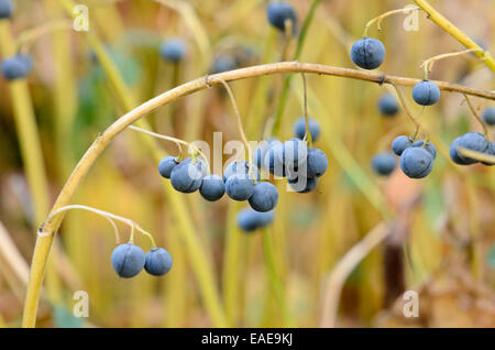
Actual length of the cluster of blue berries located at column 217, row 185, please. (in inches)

It measures roughly 1.3 in.

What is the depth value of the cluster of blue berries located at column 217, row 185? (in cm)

I'd say 24.4 cm.

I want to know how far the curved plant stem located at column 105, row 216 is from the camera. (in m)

0.240 m or so.

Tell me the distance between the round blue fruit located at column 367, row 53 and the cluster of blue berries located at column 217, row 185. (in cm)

Around 5.7 cm.

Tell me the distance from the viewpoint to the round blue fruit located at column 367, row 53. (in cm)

Depth: 24.7 cm.

